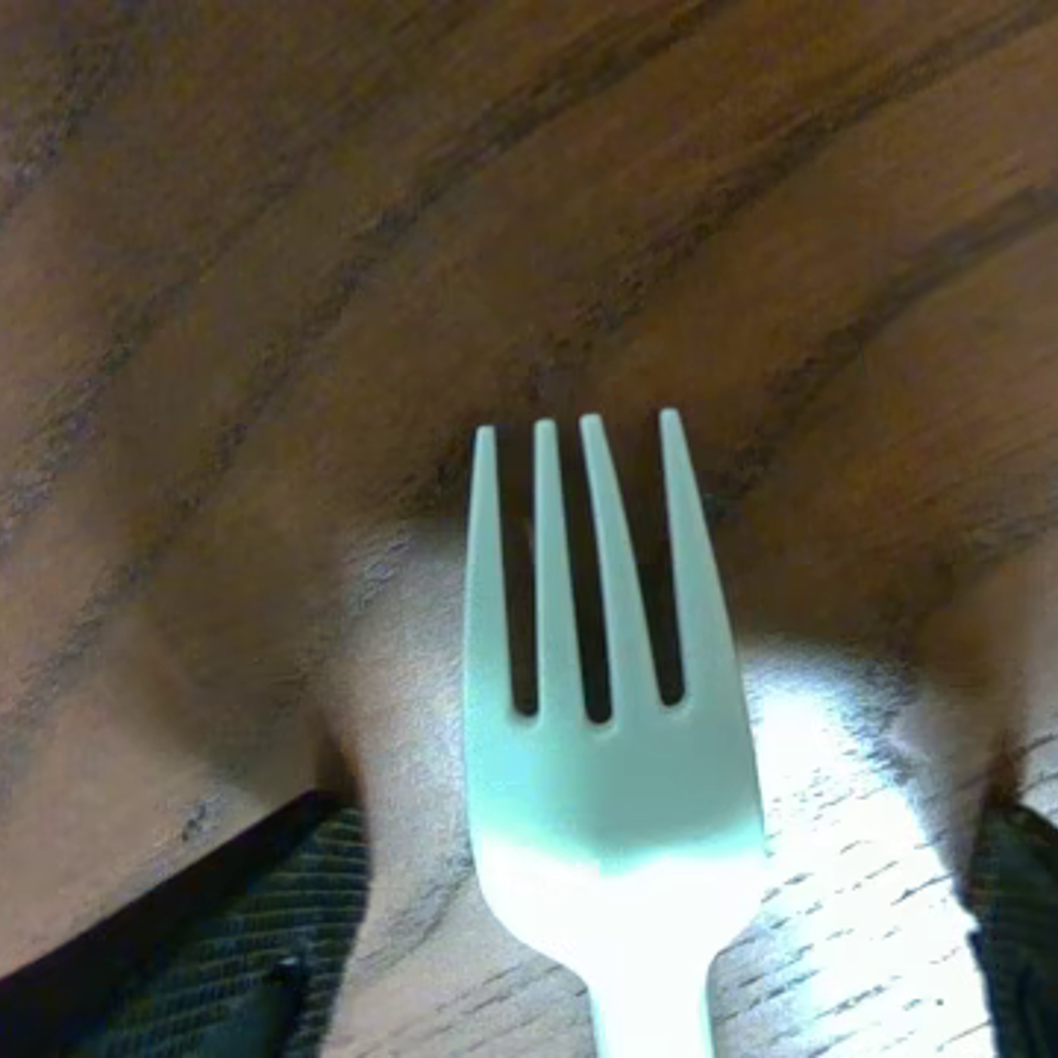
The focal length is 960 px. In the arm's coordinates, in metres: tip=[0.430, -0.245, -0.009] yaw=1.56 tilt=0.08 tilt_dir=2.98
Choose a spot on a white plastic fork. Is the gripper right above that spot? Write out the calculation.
White plastic fork: at (615, 806)
Going straight down, the gripper lands at: (659, 874)
Offset right in the picture ≈ -0.004 m
Offset up in the picture ≈ 0.015 m
Picture right, in the arm's axes = (cos(yaw), sin(yaw)) = (cos(1.56), sin(1.56)) = (0.011, 1.000)
Picture up, in the arm's axes = (-sin(yaw), cos(yaw)) = (-1.000, 0.011)
Move = offset right × picture right + offset up × picture up = -0.004 × (0.011, 1.000) + 0.015 × (-1.000, 0.011) = (-0.015, -0.004) m
Target = tip + move = (0.430, -0.245) + (-0.015, -0.004) = (0.415, -0.249) m
Length of the move = √((-0.015)² + (-0.004)²) = 0.016 m
Lined up (within 0.02 m)? 0.016 < 0.02, so yes
